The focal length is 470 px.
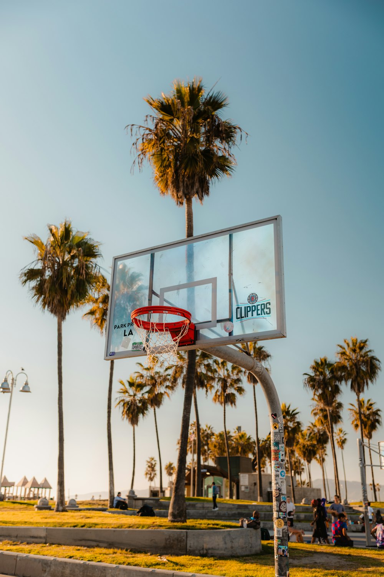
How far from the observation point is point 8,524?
17.0 metres

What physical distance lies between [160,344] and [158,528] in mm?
8640

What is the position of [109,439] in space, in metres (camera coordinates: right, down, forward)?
(-5.34, 9.73, 30.66)

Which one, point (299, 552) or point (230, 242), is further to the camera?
point (299, 552)

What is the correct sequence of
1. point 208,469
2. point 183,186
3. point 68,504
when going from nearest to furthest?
point 183,186
point 68,504
point 208,469

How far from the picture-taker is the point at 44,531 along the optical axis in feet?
49.0

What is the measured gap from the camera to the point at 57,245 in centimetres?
2480

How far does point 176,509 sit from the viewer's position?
17469 mm

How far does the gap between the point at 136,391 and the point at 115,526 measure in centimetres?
3047

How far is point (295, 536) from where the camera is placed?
18.8 m

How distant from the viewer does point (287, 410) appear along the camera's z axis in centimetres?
5572

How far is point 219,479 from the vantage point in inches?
2149

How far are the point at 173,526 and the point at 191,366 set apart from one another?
5938 mm

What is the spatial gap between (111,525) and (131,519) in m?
2.29

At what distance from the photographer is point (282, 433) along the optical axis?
31.9 ft

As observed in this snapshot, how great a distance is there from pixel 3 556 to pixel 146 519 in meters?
6.38

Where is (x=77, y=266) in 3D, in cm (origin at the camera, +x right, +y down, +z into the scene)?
(-596, -113, 2478)

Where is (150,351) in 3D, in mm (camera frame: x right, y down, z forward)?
(-864, 1294, 9844)

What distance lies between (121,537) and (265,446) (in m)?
58.4

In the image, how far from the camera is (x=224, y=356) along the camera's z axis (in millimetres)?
9359

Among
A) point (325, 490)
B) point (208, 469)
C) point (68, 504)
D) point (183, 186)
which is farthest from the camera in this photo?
point (325, 490)

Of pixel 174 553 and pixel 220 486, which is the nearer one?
pixel 174 553
